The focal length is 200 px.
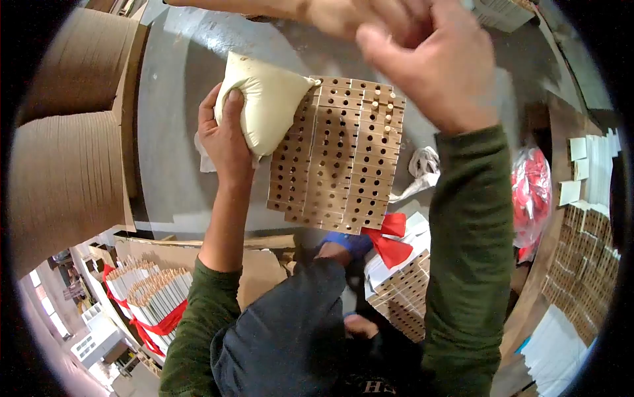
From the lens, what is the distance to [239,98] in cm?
19.8

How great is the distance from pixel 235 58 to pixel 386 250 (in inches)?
14.61

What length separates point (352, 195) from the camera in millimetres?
288

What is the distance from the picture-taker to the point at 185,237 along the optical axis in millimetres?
620

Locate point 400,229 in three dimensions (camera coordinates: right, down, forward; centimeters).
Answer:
(14.6, 4.8, 33.5)

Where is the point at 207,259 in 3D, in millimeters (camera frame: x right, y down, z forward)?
(-166, 84, 263)

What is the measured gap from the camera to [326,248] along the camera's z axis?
0.480 metres

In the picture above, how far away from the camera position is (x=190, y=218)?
1.995 feet

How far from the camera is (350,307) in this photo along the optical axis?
553 millimetres

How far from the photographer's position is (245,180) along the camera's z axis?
253 millimetres

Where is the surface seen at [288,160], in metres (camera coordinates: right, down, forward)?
(-0.043, -0.063, 0.293)

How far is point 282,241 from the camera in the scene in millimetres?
468

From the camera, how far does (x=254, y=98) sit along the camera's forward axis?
19.5cm
